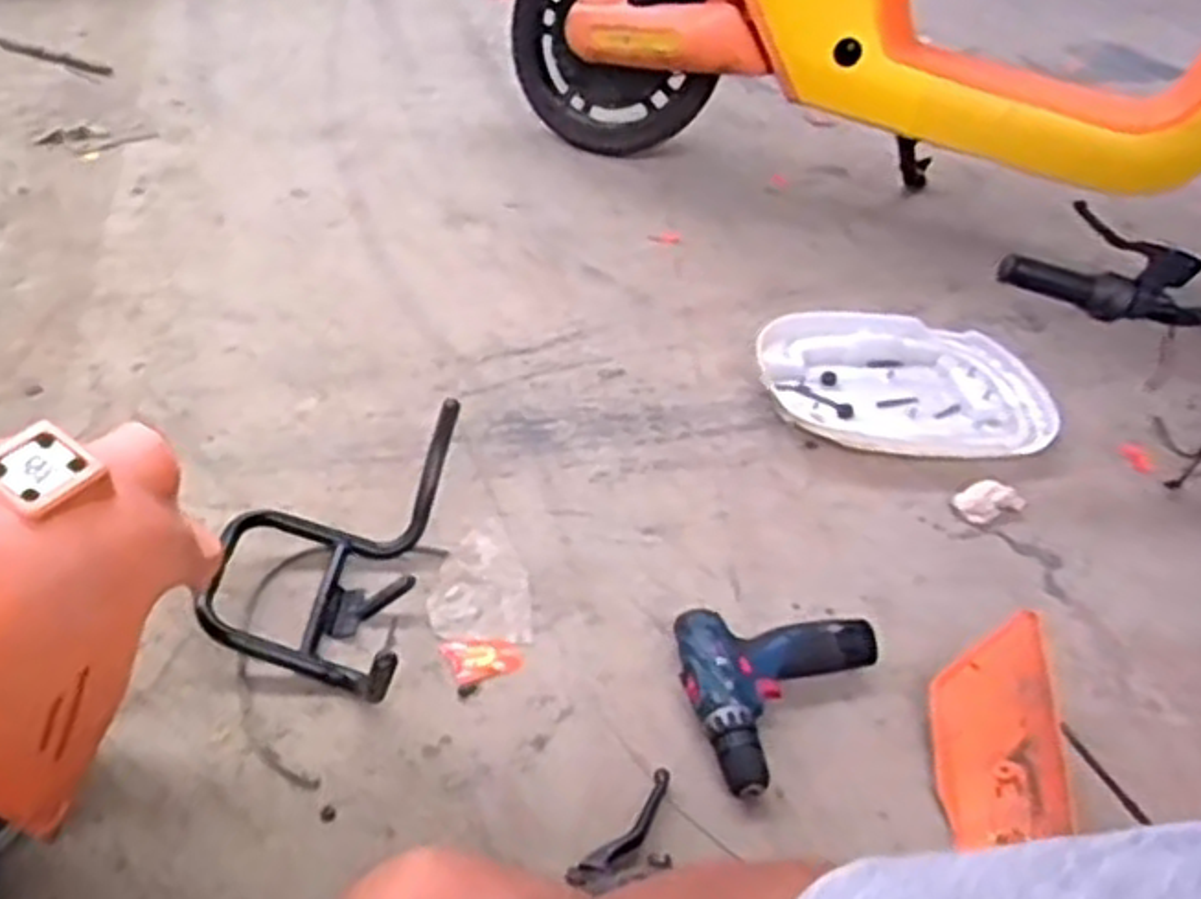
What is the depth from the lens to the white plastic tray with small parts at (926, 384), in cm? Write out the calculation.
Opposite edges: (759, 370), (1055, 403)
Real span across the view ≈ 38.5 cm
Span in pixels = sqrt((1055 - 759)^2 + (403 - 370)^2) = 298 px
Focal length ≈ 1070 px
Distance from the camera = focal length * real span / span in pixels = 1070 * 38.5 / 298 = 138.2 cm
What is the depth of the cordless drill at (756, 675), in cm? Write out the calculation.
Opposite edges: (678, 652), (878, 652)
Real span across the view ≈ 19.2 cm
Span in pixels = 878 - 678 = 200 px
Distance from the camera = focal length * real span / span in pixels = 1070 * 19.2 / 200 = 102.7 cm
